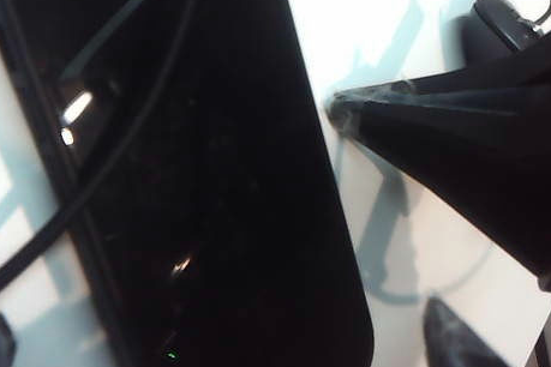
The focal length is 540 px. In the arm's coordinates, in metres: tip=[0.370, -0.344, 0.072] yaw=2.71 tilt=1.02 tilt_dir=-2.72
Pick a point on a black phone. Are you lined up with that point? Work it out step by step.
Black phone: pixel (213, 241)
Where the gripper would land if it went straight down: (115, 303)
Error right in the image ≈ 0.025 m
Error up in the image ≈ 0.012 m
Image right, in the arm's axes = (cos(yaw), sin(yaw)) = (cos(2.71), sin(2.71)) = (-0.908, 0.418)
Image up, in the arm's axes = (-sin(yaw), cos(yaw)) = (-0.418, -0.908)
Move = error right × image right + error up × image up = 0.025 × (-0.908, 0.418) + 0.012 × (-0.418, -0.908) = (-0.028, 0.000) m
Goal = tip + move = (0.370, -0.344) + (-0.028, 0.000) = (0.342, -0.344) m
Length of the move = √((-0.028)² + 0.000²) = 0.028 m
Lined up (within 0.02 m)? 0.028 ≥ 0.02, so no
